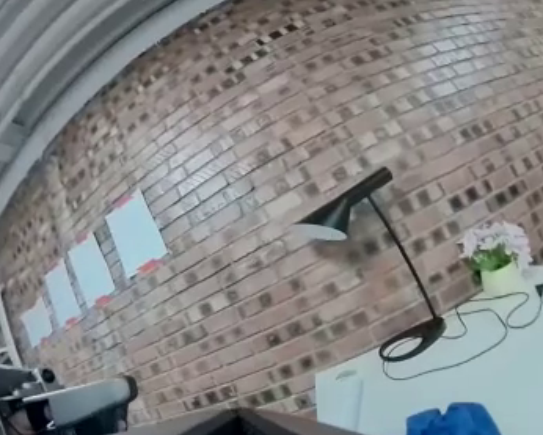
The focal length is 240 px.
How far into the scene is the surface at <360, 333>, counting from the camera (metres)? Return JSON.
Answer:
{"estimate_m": 0.621}
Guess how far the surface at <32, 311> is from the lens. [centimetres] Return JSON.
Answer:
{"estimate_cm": 83.7}
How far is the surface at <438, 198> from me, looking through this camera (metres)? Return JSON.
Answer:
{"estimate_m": 0.681}
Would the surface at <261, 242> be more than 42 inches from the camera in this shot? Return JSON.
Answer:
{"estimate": false}
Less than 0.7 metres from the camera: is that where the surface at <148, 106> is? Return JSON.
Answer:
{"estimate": false}
